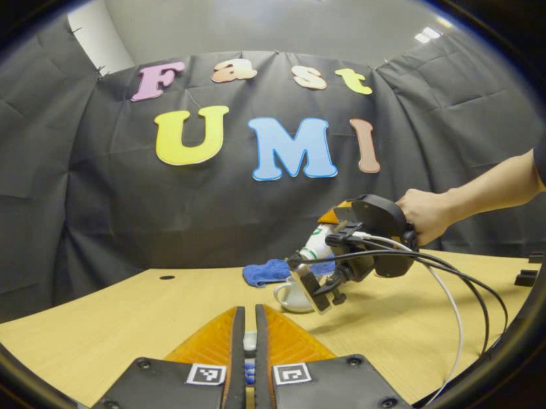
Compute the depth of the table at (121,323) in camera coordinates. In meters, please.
About 0.271 m.
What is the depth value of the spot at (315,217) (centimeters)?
About 85.9 cm.
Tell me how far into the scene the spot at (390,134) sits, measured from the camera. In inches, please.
About 38.4 in.
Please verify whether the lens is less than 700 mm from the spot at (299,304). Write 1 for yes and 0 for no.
1
